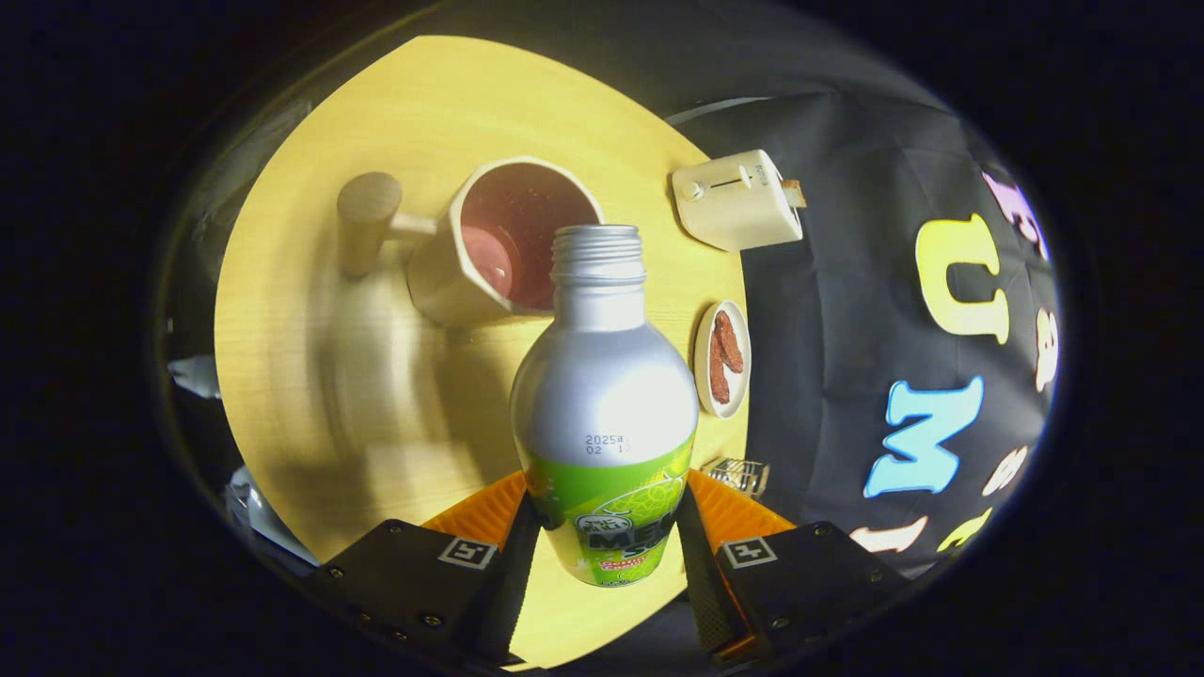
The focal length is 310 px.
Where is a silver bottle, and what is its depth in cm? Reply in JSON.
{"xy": [602, 395], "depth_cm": 8.2}
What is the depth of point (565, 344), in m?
0.089
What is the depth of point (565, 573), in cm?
28.7
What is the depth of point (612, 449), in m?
0.081
